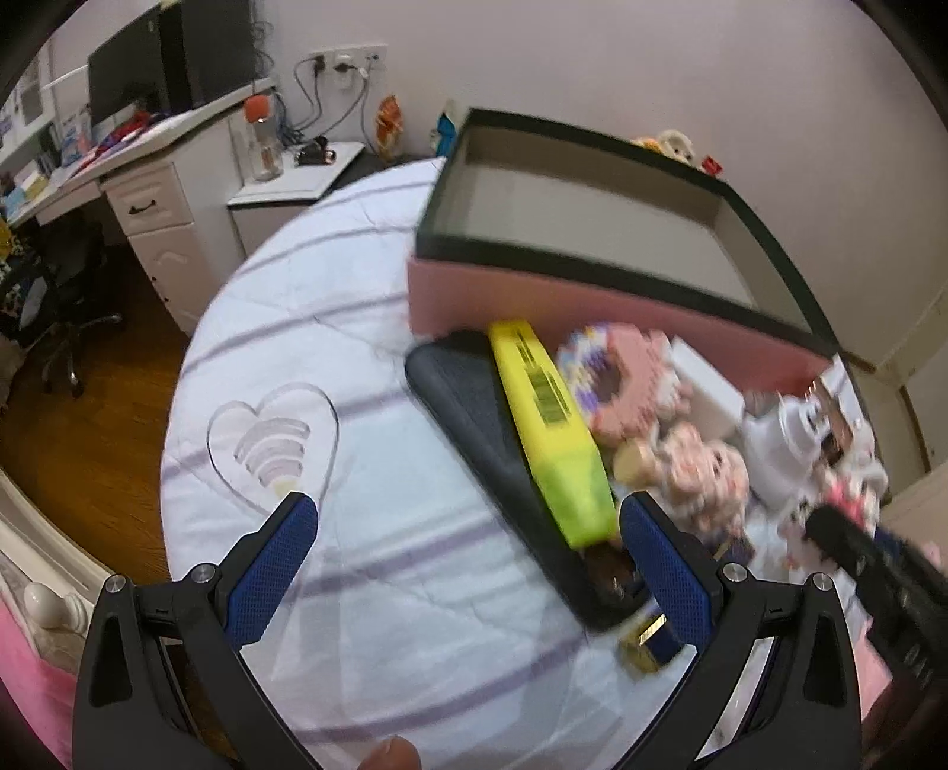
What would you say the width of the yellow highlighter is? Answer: I'd put it at 2.4cm.
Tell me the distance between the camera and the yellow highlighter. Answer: Close to 12.1cm.
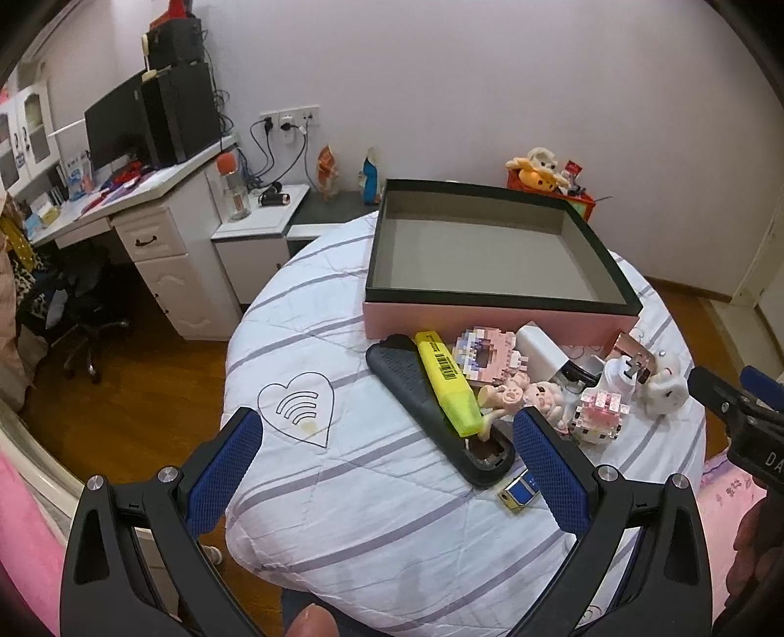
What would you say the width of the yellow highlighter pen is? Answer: I'd put it at 2.4cm.
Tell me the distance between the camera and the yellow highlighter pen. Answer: Close to 20.6cm.
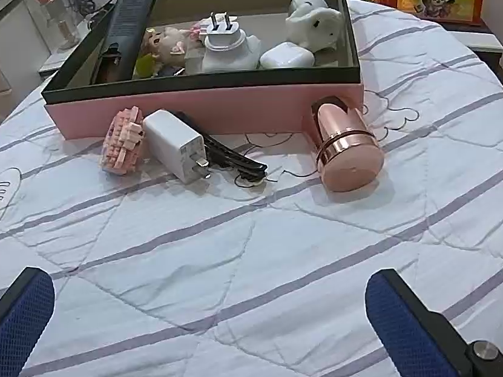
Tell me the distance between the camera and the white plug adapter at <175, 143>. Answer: Close to 26.1cm.
